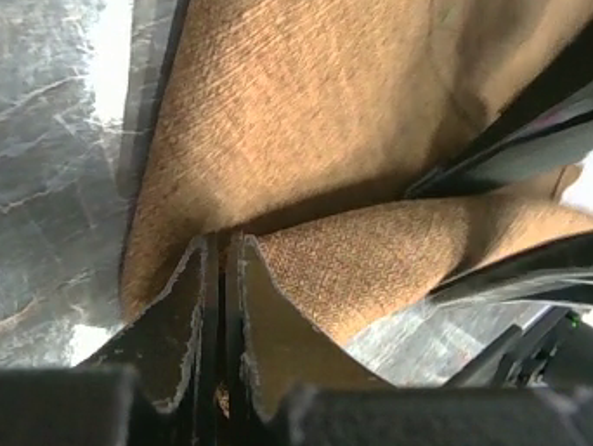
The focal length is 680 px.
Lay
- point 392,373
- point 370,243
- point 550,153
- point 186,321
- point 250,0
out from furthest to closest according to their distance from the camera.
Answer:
point 392,373 → point 550,153 → point 370,243 → point 250,0 → point 186,321

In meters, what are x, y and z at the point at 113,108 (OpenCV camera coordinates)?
(-0.034, -0.021, 0.121)

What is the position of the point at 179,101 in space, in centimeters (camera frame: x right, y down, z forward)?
(-2.2, -2.3, 12.7)

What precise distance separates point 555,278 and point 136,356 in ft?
0.479

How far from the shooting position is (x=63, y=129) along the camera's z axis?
0.375 ft

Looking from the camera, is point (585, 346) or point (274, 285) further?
point (585, 346)

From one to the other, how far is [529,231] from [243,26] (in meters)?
0.154

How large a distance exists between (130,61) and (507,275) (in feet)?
0.430

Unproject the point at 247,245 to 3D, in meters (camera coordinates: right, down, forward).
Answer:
(-0.010, 0.004, 0.137)

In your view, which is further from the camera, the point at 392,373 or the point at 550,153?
the point at 392,373

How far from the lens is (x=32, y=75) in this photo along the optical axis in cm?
10.4

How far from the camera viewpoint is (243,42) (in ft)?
0.422

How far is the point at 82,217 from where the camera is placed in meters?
0.128

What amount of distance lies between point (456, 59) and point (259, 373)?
162 mm

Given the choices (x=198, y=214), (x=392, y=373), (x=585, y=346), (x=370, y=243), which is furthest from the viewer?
(x=585, y=346)

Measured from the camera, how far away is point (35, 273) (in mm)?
126

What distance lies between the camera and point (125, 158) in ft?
0.425

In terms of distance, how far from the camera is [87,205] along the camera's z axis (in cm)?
12.8

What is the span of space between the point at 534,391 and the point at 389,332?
0.272m

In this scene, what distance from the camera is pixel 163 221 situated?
0.139 meters

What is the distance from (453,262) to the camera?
0.695 ft

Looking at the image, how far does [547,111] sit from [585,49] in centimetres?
1.9

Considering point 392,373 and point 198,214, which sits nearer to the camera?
point 198,214
